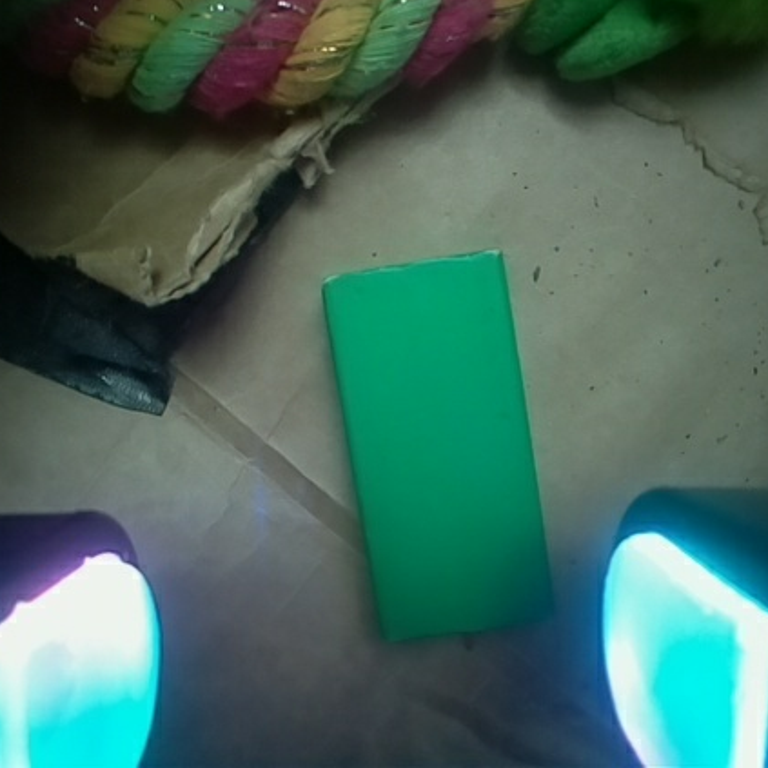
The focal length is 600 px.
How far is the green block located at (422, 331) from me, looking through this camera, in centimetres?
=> ~12.9 centimetres
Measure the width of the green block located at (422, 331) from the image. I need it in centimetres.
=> ~3.9 centimetres
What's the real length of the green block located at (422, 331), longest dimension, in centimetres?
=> ~8.1 centimetres
